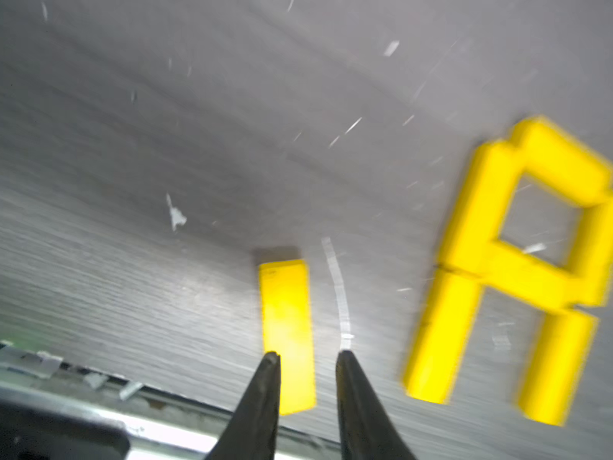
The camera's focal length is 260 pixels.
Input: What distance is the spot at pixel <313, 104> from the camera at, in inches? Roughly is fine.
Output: 6 inches
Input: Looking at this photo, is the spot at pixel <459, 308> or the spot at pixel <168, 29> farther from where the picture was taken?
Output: the spot at pixel <459, 308>
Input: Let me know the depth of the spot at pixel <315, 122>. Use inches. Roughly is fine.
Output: 6 inches
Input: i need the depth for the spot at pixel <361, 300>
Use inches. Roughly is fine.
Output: 7 inches
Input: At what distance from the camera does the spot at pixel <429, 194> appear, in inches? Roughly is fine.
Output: 7 inches
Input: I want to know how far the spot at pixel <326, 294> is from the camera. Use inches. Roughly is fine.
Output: 7 inches
